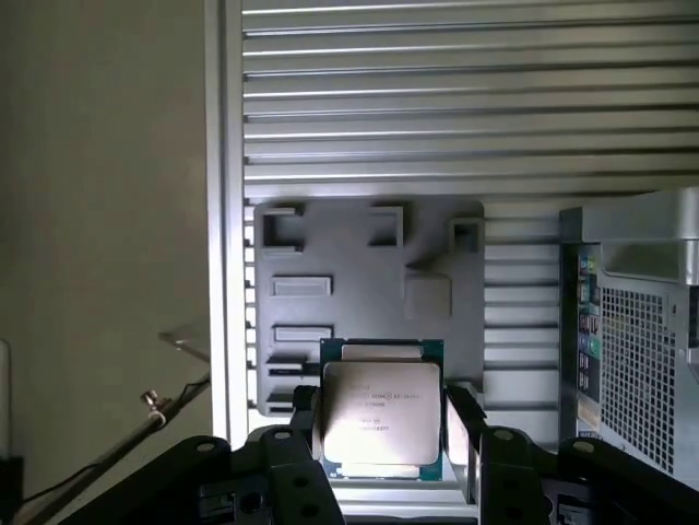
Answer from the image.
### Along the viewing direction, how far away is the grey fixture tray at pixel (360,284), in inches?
about 16.0 inches

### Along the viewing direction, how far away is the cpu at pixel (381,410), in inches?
about 5.6 inches

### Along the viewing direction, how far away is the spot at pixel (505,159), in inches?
about 15.9 inches

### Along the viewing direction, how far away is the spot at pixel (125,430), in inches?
about 52.7 inches

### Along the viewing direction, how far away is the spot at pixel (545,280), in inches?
about 16.0 inches

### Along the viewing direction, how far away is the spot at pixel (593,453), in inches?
about 3.7 inches

